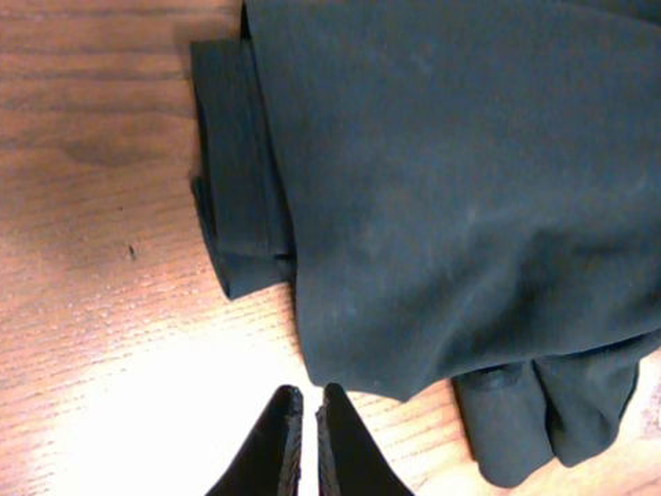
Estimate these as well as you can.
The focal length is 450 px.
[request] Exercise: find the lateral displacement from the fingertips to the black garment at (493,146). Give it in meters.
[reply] That's 0.093 meters right.
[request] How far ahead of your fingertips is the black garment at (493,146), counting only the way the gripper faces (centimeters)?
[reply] The black garment at (493,146) is 14.5 centimeters ahead.
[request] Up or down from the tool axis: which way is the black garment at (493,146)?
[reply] Move up.
